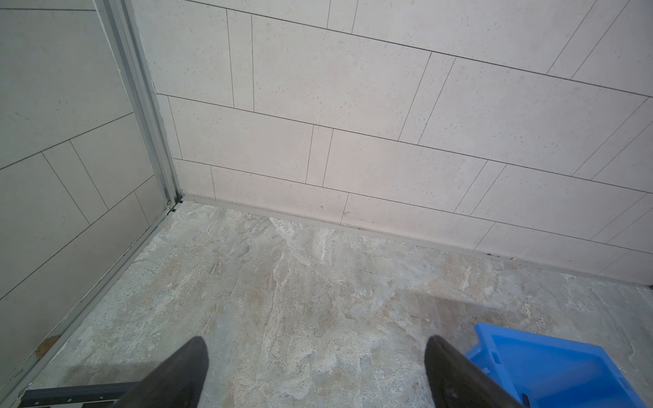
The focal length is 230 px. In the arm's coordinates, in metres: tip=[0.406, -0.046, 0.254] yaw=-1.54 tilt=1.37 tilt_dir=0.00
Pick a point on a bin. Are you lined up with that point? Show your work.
Bin: pixel (551, 364)
Where the gripper would land, going straight down: below the picture
Gap right in the picture ≈ 0.307 m
Gap up in the picture ≈ 0.059 m
Picture right, in the arm's axes = (cos(yaw), sin(yaw)) = (cos(-1.54), sin(-1.54)) = (0.031, -1.000)
Picture up, in the arm's axes = (-sin(yaw), cos(yaw)) = (1.000, 0.031)
Move = gap right · picture right + gap up · picture up = 0.307 · (0.031, -1.000) + 0.059 · (1.000, 0.031) = (0.069, -0.305) m
Goal = tip + move = (0.406, -0.046) + (0.069, -0.305) = (0.475, -0.351) m
Distance to move = √(0.069² + (-0.305)²) = 0.313 m
Lined up (within 0.02 m)? 0.313 ≥ 0.02, so no
